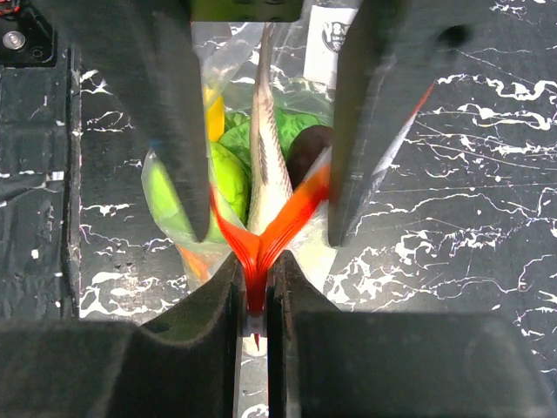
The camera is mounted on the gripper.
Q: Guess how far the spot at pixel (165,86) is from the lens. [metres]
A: 0.090 meters.
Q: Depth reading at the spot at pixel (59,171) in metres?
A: 0.361 meters.
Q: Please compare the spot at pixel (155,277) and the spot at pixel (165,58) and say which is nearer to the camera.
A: The spot at pixel (165,58).
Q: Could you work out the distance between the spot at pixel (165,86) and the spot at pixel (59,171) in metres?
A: 0.327 meters.
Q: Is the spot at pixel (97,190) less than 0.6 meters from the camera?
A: Yes.
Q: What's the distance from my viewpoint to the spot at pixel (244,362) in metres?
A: 0.348 meters.
